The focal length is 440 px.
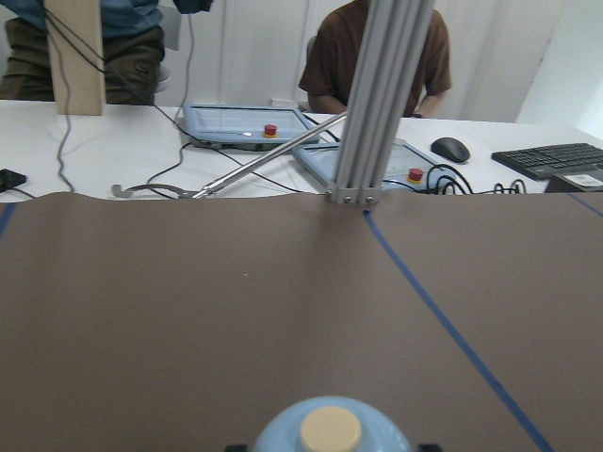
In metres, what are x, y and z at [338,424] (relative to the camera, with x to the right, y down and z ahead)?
(0.014, 0.072, 0.161)

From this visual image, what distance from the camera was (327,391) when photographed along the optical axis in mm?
321

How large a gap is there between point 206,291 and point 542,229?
46.8cm

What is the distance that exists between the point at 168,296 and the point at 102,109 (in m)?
0.840

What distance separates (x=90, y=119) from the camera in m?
1.009

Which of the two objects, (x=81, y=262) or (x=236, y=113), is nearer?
(x=81, y=262)

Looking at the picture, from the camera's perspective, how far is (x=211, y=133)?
930mm

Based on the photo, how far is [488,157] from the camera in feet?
3.684

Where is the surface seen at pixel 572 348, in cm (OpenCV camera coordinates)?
(24.9, 11.2, 40.1)

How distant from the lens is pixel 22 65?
1.173m

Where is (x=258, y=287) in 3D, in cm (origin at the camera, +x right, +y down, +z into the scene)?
(-4.0, 5.6, 41.0)

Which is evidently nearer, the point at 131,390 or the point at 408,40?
the point at 131,390

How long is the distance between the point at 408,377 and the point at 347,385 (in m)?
0.052

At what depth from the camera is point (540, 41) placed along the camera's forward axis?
197.0 cm

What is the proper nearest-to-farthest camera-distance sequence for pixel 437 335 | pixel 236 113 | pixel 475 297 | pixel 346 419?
pixel 346 419 → pixel 437 335 → pixel 475 297 → pixel 236 113

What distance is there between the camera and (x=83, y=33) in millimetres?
962

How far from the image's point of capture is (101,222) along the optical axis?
18.21 inches

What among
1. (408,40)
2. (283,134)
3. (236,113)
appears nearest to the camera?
(408,40)

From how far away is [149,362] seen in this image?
321 millimetres

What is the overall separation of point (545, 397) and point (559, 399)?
1.2 centimetres

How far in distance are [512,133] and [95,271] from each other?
1.302 m

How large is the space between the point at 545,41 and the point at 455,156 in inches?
52.52
